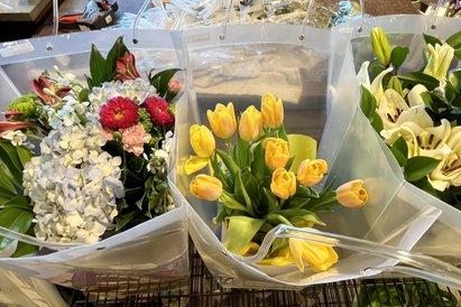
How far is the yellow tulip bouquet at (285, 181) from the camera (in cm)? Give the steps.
Edges: (191, 125), (334, 265)
Physical span: about 30.3 cm
Span in pixels = sqrt((334 - 191)^2 + (265 - 125)^2) = 200 px
Focal length: about 350 px
Depth = focal length * physical span / span in pixels = 350 * 30.3 / 200 = 53.0 cm
